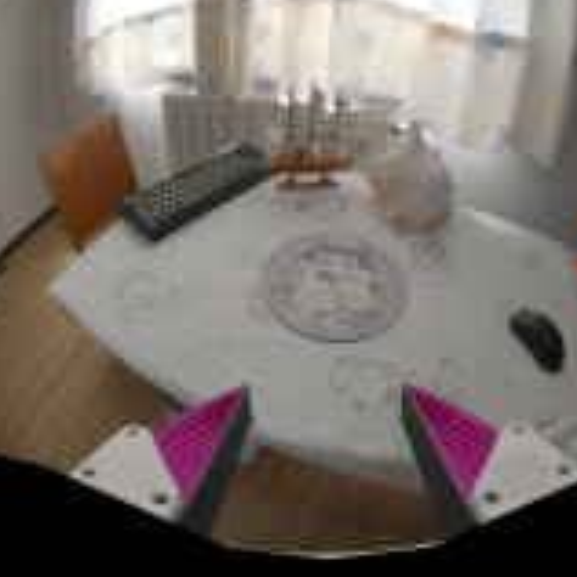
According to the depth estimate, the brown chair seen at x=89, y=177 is 85 cm from the camera.
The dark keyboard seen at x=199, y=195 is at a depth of 58 cm.
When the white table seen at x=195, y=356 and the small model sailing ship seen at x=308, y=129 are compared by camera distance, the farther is the small model sailing ship.
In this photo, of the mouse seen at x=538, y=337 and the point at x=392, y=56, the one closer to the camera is the mouse seen at x=538, y=337.
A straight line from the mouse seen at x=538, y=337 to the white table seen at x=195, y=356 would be 49 cm long.
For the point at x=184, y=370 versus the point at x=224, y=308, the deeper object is the point at x=224, y=308.
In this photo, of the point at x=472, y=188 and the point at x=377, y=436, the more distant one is the point at x=472, y=188.
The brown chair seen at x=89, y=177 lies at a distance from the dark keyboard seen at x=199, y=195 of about 60 cm.
